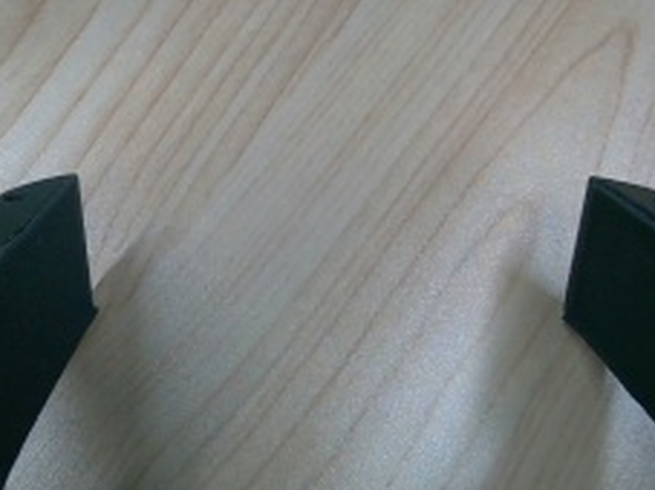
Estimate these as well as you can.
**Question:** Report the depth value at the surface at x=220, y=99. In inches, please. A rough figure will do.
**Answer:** roughly 5in

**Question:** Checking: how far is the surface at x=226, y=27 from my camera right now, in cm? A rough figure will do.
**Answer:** roughly 12cm

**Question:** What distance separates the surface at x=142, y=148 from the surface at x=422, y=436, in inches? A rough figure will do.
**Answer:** roughly 3in

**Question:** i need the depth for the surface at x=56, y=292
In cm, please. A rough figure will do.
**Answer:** roughly 8cm

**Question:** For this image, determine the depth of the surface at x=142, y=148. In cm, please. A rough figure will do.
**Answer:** roughly 11cm

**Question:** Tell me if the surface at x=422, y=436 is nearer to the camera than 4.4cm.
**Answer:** no

